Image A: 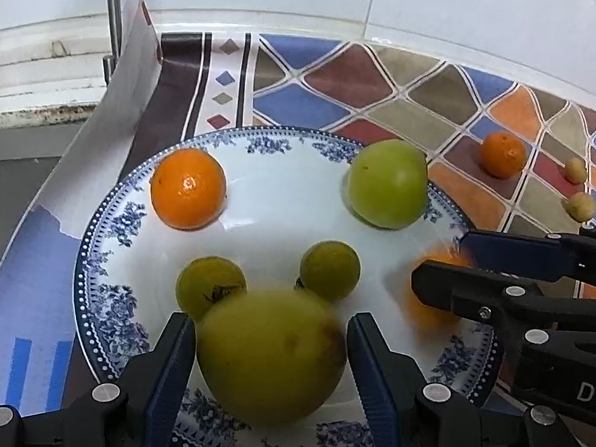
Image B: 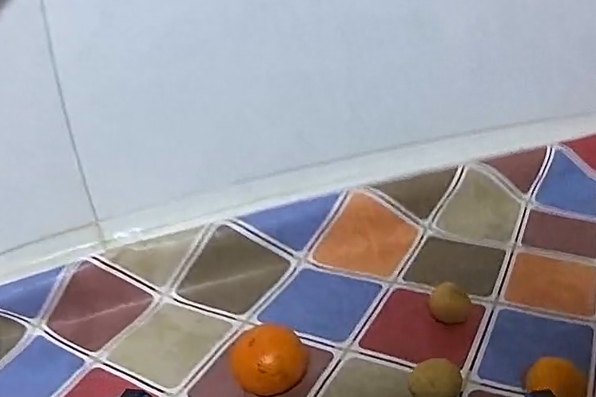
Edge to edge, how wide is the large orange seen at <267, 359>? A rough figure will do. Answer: My estimate is 4 cm.
